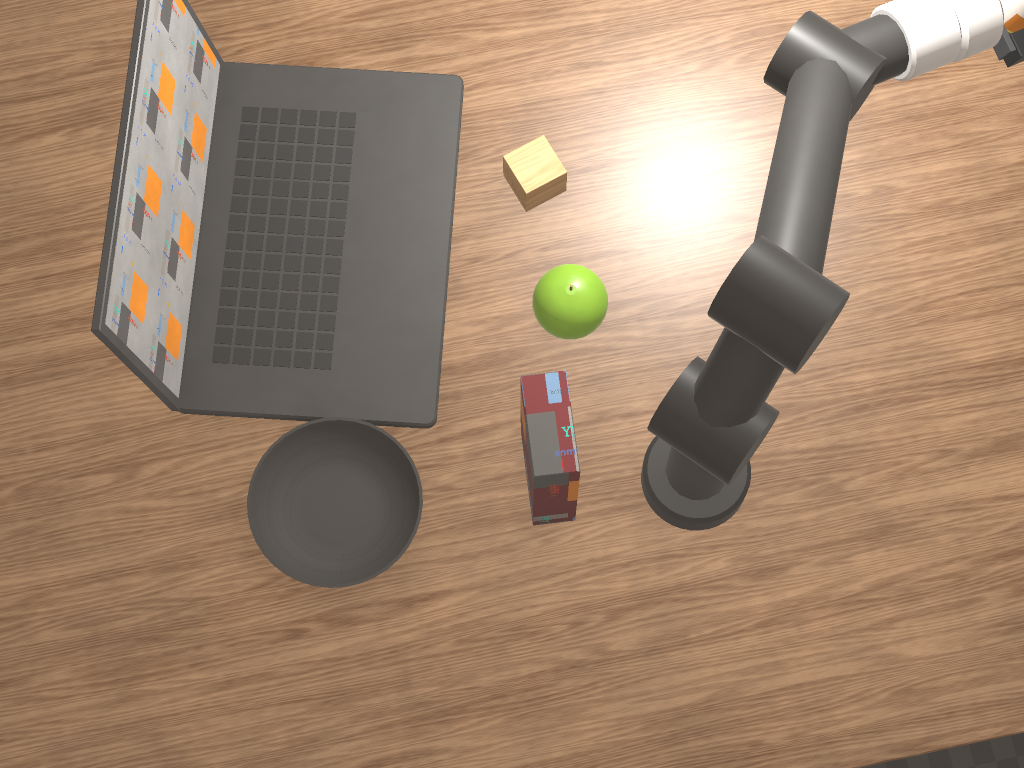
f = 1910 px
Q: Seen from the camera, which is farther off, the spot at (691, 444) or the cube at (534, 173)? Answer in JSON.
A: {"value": "cube at (534, 173)"}
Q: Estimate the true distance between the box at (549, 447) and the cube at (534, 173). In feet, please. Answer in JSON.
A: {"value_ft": 1.1}
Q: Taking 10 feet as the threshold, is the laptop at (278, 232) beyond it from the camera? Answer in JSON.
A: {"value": false}
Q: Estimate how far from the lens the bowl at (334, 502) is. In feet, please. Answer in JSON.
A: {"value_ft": 5.7}
